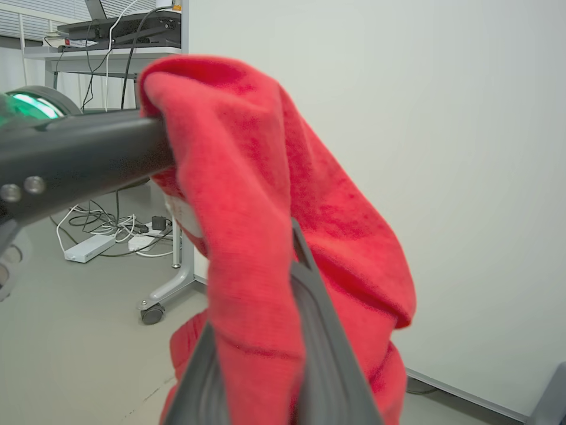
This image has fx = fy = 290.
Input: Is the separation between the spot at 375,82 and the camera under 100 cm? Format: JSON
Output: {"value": true}
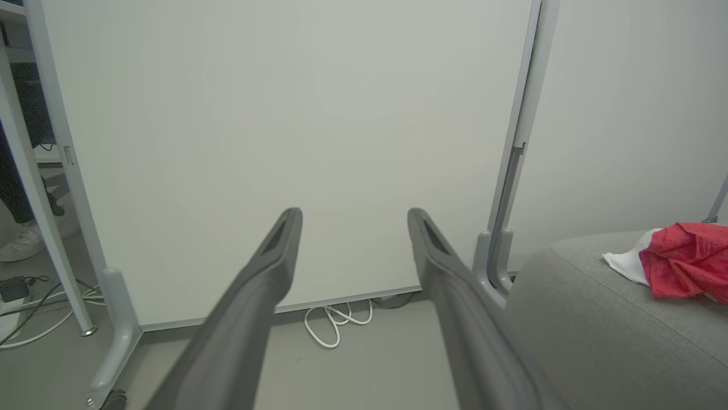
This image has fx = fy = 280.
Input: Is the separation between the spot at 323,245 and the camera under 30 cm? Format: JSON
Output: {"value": false}
